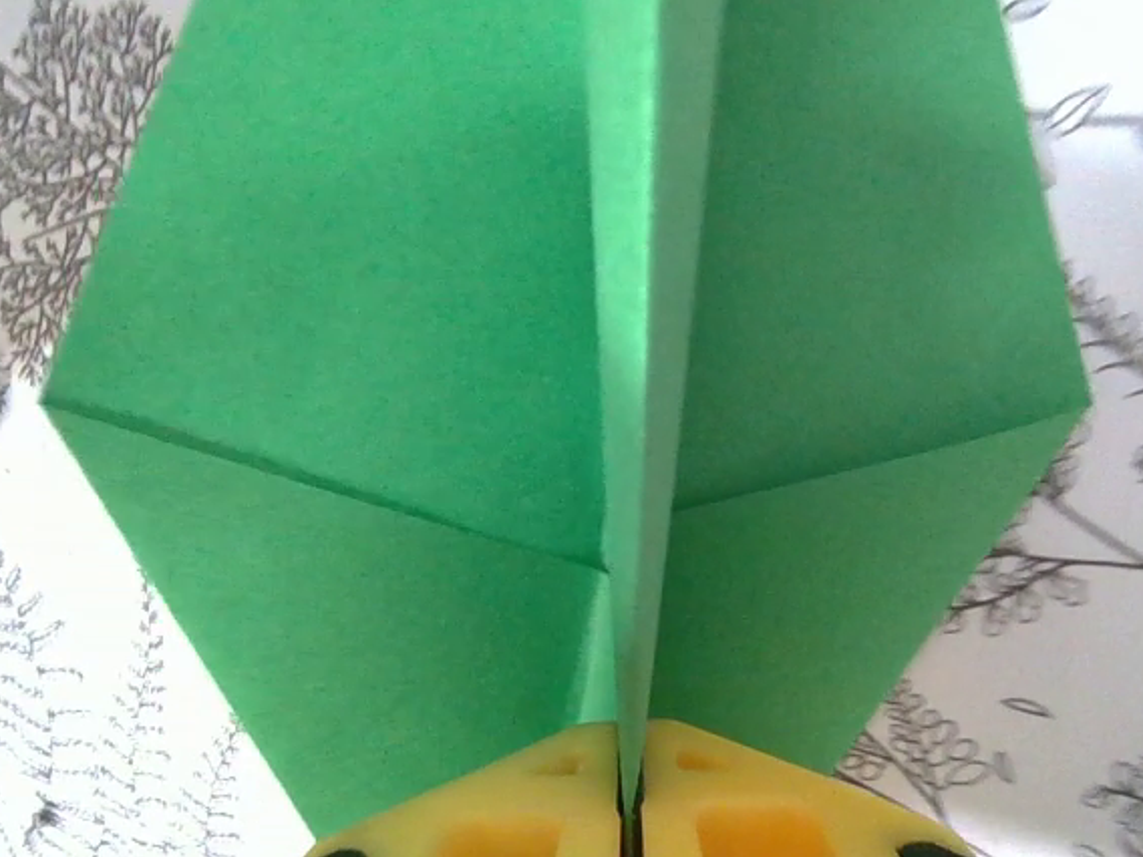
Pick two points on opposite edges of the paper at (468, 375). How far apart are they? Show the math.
True span: about 12.1 cm
Edge pixels: (64, 432), (1062, 293)
Apparent span = sqrt((1062 - 64)^2 + (432 - 293)^2) = 1008 px
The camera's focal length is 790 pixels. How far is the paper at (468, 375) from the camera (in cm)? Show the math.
Distance = focal length * true span / apparent span = 790 * 12.1 / 1008 = 9.5 cm
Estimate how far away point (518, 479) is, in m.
0.096
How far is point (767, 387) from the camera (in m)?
0.089
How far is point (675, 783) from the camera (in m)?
0.074
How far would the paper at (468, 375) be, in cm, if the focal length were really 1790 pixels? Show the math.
Distance = focal length * true span / apparent span = 1790 * 12.1 / 1008 = 21.5 cm
